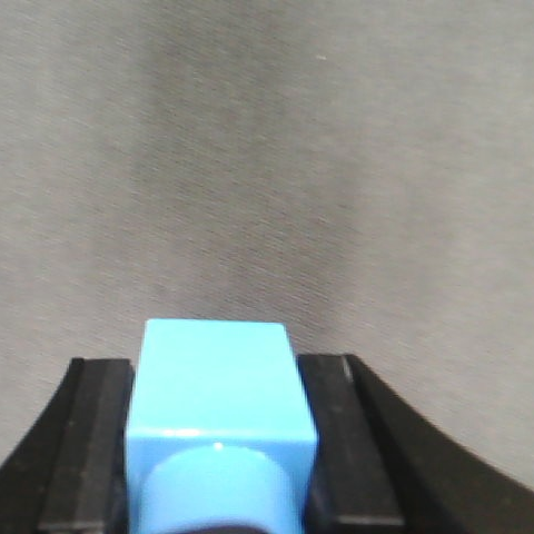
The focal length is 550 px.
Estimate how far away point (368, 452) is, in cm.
8.5
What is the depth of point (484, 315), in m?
0.206
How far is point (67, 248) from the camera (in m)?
0.206
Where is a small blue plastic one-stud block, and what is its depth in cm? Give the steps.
Position in the image: (223, 436)
Edges: (127, 426), (314, 426)
Span in pixels = 314 − 127 = 187 px
Real span ≈ 2.8 cm
Distance = focal length × real span ÷ span in pixels = 550 × 2.8 ÷ 187 = 8.2 cm
